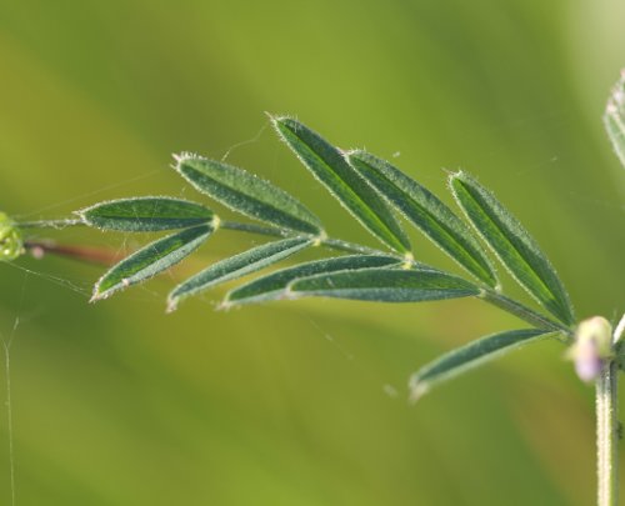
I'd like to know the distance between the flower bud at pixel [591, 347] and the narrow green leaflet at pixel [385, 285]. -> About 0.02 m.
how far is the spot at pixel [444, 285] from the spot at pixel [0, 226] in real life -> About 0.04 m.
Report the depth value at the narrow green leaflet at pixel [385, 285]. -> About 0.10 m.
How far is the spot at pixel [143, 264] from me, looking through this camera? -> About 0.10 m.
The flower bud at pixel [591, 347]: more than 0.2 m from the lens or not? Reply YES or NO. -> NO.
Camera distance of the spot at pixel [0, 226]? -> About 0.11 m.
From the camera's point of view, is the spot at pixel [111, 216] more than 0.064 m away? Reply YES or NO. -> YES.
